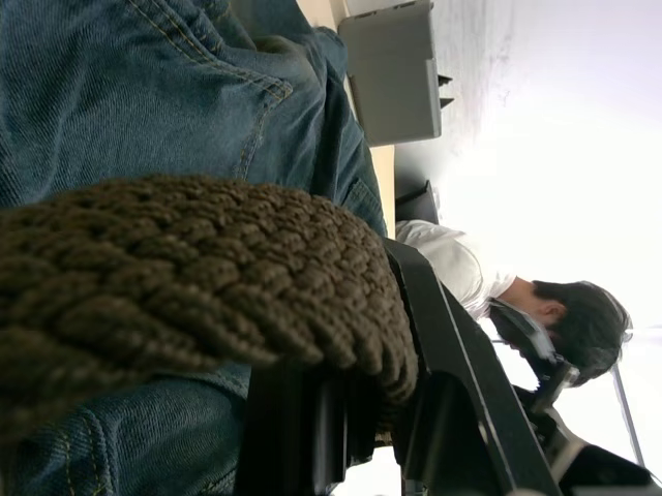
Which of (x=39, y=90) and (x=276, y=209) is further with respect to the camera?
(x=39, y=90)

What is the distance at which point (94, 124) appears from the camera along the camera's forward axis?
0.143m

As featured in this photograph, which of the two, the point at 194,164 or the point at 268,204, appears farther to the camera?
the point at 194,164

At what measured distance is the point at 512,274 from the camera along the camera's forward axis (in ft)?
3.236

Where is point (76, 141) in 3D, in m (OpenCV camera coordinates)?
(-0.085, -0.035, 0.137)

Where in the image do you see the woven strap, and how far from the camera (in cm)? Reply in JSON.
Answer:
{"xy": [196, 280], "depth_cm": 5.6}

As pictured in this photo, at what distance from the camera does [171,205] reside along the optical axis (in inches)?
2.48

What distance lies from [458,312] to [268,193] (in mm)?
37

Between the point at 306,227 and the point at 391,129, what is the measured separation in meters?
0.557

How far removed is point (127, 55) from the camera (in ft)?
0.508

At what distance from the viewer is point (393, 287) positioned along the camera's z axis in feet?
0.218

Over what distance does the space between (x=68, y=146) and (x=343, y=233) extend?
0.115 m

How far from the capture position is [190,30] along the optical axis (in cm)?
17.8

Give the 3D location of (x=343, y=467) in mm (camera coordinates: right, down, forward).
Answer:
(2, 35, 64)

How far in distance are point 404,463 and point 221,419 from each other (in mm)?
135

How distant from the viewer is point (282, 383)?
0.062 metres

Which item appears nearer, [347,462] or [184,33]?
[347,462]

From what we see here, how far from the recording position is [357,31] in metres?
0.492
